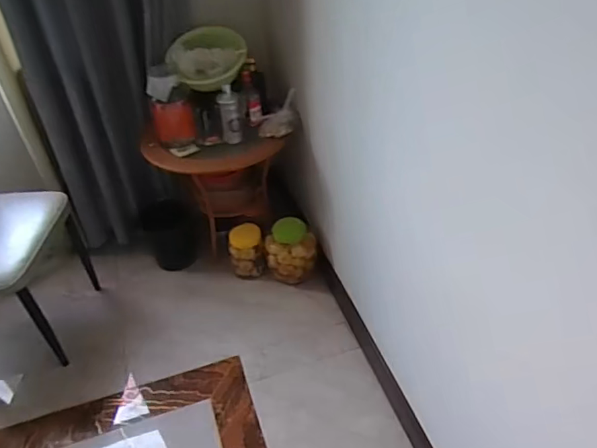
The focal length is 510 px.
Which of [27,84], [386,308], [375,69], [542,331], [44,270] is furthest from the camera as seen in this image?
[44,270]

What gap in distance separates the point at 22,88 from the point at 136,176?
504 millimetres

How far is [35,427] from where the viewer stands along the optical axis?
1.60 metres

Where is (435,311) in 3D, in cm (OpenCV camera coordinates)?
(35.1, 22.4, 132.0)

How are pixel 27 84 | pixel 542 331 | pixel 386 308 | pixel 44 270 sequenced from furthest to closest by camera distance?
pixel 44 270 > pixel 27 84 > pixel 386 308 > pixel 542 331

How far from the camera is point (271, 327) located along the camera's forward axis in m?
1.86

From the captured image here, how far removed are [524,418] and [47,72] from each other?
5.577 feet

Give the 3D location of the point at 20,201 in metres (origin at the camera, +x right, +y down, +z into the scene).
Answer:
(-0.912, -0.074, 1.657)

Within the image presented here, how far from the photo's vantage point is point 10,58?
161.9 centimetres

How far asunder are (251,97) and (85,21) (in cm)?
58.5

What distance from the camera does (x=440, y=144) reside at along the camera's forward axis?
1.23 metres

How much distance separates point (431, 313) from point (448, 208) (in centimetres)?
28.3

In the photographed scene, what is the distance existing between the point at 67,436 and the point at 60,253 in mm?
655

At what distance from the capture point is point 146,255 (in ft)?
7.01

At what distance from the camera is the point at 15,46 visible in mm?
1594

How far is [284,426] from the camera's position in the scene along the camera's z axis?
1520 millimetres

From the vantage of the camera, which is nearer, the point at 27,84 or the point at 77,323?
the point at 27,84

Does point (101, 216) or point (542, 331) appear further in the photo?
point (101, 216)

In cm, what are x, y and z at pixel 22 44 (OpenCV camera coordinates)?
(-87.5, -56.8, 160.1)

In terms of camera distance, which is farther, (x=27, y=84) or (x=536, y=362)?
(x=27, y=84)

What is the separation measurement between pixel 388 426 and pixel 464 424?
0.30 meters

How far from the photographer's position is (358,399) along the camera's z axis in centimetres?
151.6

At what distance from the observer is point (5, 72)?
1.63m
